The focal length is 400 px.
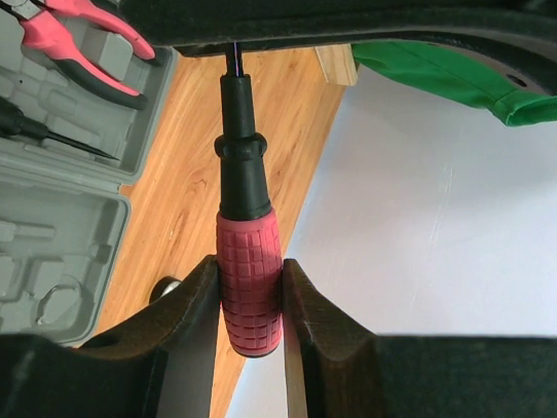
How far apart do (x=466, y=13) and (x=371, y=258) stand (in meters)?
0.66

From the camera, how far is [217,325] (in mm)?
129

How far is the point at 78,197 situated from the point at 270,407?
1.797 feet

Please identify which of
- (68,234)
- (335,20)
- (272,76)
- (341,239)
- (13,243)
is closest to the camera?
(335,20)

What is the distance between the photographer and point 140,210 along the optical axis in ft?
1.20

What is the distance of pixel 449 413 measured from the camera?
3.0 centimetres

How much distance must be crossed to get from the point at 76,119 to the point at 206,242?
0.802 feet

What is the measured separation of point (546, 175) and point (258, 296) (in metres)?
0.71

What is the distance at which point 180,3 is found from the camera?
0.292 ft

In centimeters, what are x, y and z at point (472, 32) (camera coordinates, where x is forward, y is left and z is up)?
(8.2, -3.9, 3.6)

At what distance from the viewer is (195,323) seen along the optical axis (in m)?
0.09

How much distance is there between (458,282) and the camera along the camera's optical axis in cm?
65.9

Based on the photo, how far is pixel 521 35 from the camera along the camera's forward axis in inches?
3.07

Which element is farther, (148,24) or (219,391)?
(219,391)

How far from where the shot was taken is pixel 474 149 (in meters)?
0.72

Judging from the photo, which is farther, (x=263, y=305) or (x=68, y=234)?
(x=68, y=234)

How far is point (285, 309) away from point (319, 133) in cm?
66.3

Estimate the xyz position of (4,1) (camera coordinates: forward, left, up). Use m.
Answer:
(0.202, 0.142, 0.107)

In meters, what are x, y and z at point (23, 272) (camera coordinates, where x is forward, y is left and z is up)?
(0.262, 0.172, -0.043)

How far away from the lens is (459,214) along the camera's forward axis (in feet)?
2.27

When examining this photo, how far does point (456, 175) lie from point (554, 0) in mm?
688

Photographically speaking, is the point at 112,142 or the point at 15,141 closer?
the point at 15,141

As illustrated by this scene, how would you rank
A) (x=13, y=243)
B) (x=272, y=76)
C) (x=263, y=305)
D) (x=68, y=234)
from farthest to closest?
(x=272, y=76) > (x=68, y=234) > (x=13, y=243) > (x=263, y=305)
